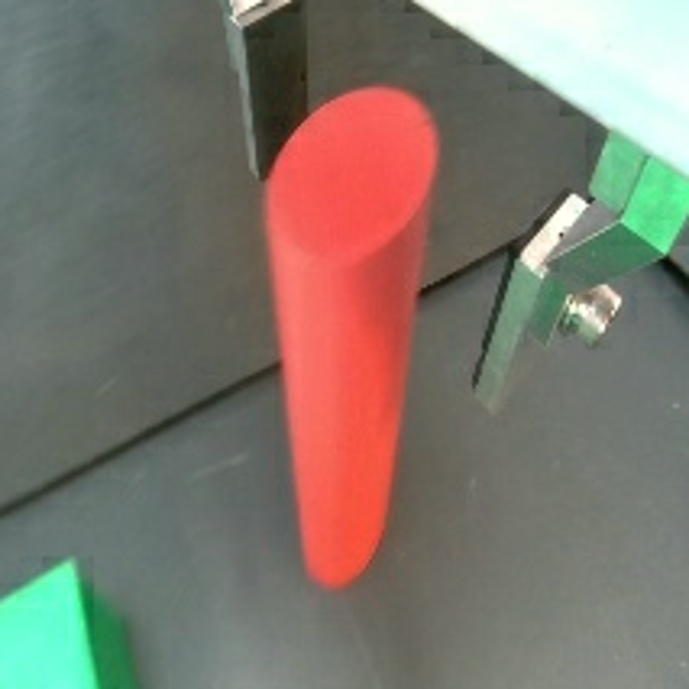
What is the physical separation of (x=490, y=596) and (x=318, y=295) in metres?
0.16

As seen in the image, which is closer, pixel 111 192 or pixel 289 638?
pixel 289 638

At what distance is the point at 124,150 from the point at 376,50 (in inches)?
5.36

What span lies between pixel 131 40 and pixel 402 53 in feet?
0.46

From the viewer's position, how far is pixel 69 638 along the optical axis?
6.49 inches

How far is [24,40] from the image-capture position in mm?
217

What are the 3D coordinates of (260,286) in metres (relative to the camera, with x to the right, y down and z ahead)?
(-0.044, -0.023, 0.264)

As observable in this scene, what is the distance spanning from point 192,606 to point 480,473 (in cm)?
14.2

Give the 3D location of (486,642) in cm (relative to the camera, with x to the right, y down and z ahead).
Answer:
(6.1, 9.5, 21.3)

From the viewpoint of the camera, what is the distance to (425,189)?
0.379ft

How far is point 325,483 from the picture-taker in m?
0.17

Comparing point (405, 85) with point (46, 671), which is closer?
point (46, 671)

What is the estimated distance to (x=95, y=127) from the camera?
0.23 meters

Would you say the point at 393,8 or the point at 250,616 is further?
the point at 393,8

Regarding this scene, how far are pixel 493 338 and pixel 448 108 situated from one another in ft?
0.64

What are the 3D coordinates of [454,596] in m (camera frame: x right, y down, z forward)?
(0.049, 0.084, 0.222)

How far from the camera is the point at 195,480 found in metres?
0.25

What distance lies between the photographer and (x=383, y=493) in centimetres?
19.8

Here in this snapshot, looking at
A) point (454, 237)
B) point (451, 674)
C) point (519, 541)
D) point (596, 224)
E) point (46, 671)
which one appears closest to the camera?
point (596, 224)

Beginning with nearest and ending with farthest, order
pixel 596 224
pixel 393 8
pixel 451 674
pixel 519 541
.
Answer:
1. pixel 596 224
2. pixel 451 674
3. pixel 519 541
4. pixel 393 8

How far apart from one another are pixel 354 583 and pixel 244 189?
0.15m

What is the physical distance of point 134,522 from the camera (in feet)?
0.78

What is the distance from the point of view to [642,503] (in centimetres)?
24.4
